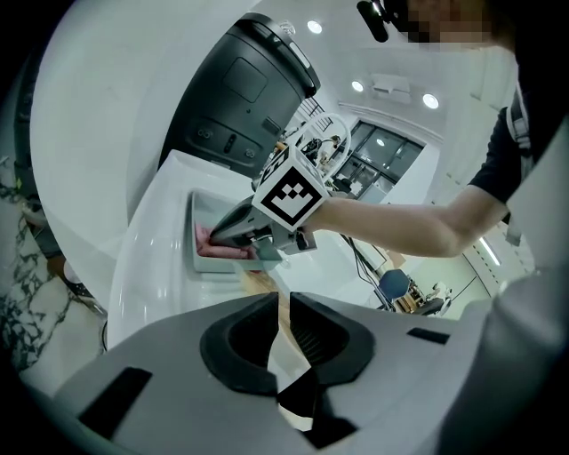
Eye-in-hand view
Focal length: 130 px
- the point at column 206, row 152 depth (from camera) (m): 0.46
- point-to-point distance the point at column 206, row 152–the point at column 399, row 195 (m): 5.02
- the point at column 252, row 194 range from camera (m): 0.40
- the point at column 373, row 189 range from camera (m): 4.45
